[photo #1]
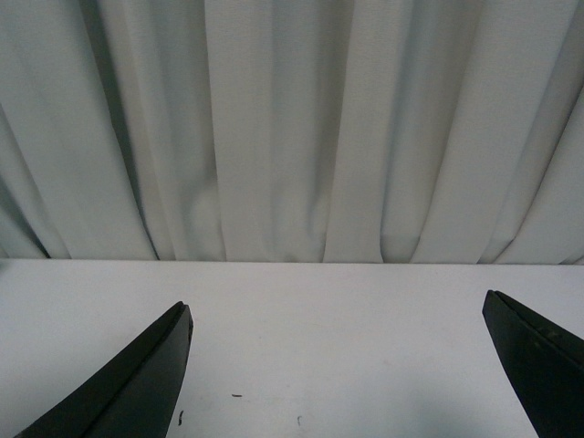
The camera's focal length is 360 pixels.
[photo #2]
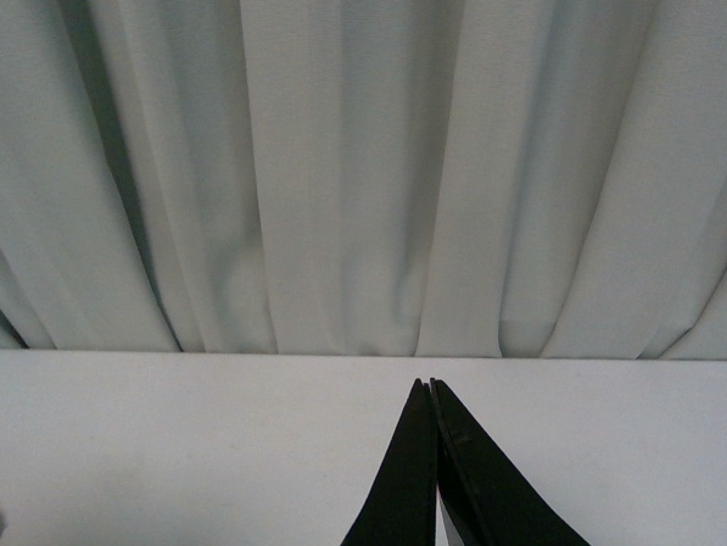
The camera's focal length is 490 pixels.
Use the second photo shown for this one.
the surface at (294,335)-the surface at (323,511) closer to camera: the surface at (323,511)
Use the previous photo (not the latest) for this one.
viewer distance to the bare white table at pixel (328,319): 0.45 m
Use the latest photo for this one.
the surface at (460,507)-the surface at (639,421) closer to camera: the surface at (460,507)
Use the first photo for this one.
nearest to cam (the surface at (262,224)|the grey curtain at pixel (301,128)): the grey curtain at pixel (301,128)
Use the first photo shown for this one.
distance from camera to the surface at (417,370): 0.38 m
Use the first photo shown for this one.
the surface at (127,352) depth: 0.08 m
